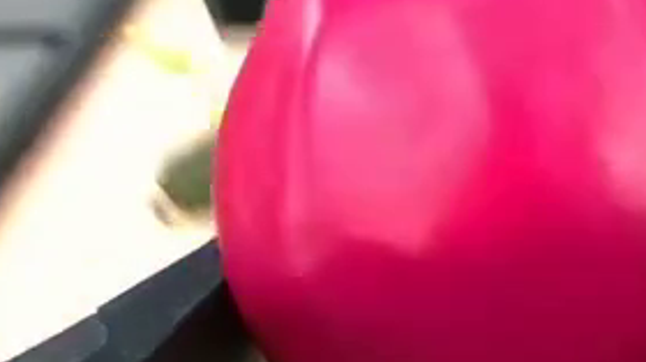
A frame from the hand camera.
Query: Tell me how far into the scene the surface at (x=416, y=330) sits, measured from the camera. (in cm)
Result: approximately 7.0 centimeters
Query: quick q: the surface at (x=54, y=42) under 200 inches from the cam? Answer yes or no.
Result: yes
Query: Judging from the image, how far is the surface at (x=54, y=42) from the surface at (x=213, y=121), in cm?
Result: approximately 202.1 centimeters
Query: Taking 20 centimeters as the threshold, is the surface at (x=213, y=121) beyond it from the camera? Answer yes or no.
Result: yes
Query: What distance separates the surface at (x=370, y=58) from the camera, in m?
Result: approximately 0.068 meters
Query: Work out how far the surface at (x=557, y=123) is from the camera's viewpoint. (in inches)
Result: approximately 2.5 inches
